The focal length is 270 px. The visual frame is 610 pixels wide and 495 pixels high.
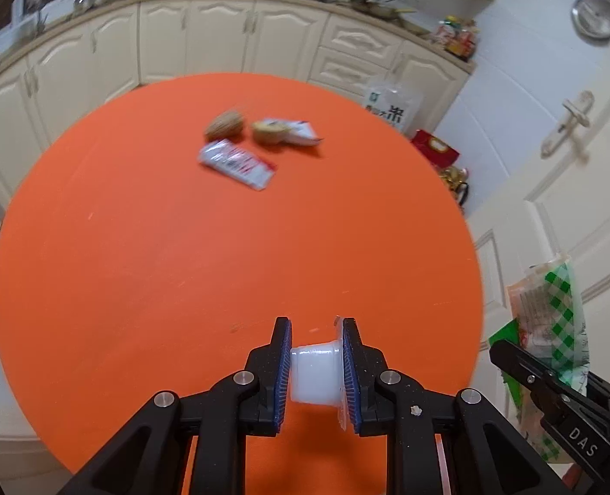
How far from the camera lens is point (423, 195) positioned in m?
0.32

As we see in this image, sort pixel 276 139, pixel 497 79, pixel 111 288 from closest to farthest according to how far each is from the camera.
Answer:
pixel 111 288 < pixel 276 139 < pixel 497 79

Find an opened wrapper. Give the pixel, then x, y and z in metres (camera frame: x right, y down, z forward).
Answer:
(301,133), at (-0.004, -0.136, 0.307)

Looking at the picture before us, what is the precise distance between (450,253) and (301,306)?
0.604 ft

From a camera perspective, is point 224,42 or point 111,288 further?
point 224,42

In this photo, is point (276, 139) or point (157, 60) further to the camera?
point (157, 60)

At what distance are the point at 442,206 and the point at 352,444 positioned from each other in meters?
0.29

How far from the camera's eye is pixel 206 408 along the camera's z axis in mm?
64

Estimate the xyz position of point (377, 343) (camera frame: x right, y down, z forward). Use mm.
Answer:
(56, 75, 200)

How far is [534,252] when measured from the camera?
1.544 feet

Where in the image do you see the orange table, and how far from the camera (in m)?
[140,258], 0.191 m

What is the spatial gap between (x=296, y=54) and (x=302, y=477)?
166.5 centimetres

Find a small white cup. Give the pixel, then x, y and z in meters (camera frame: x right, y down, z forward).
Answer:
(315,374), at (0.004, 0.049, 0.099)

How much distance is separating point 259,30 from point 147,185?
147.4 cm

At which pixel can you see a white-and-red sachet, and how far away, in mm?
[237, 163], 258 mm

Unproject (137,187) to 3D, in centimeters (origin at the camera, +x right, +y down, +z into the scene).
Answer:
(-16.3, -5.9, 22.7)

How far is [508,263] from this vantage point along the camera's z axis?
55.8 centimetres

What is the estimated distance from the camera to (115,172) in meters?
0.23

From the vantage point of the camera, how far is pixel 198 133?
0.29 meters

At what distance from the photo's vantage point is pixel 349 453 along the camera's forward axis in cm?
14.7

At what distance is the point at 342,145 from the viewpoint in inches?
13.14
